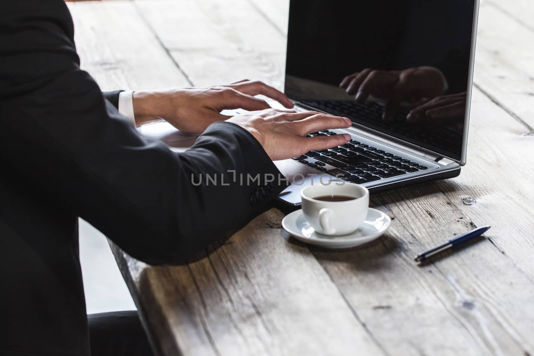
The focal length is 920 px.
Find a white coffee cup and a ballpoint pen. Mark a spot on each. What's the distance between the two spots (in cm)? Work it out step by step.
White coffee cup: at (335, 210), depth ≈ 118.6 cm
Ballpoint pen: at (452, 243), depth ≈ 122.2 cm
Offset in the image plane ≈ 16.5 cm
Depth offset = 122.2 − 118.6 = 3.6 cm
Total distance = √(offset in the image plane² + depth offset²) = √(16.5² + 3.6²) = 16.9 cm
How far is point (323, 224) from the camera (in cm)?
119.3
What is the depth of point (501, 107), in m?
1.772
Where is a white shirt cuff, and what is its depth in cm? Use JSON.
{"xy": [126, 105], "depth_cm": 160.1}
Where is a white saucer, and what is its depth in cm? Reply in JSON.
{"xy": [337, 242], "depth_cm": 119.4}
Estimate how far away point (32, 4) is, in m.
1.127
